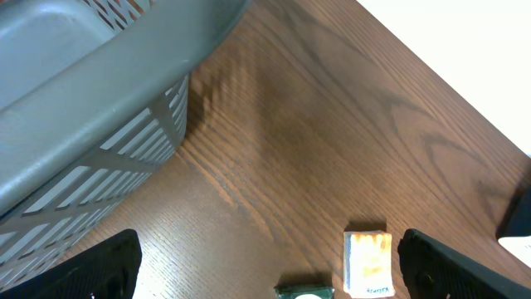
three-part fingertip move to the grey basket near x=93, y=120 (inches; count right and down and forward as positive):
(-2, -2, 0)
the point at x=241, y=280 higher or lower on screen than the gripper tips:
lower
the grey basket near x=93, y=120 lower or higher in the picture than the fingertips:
higher
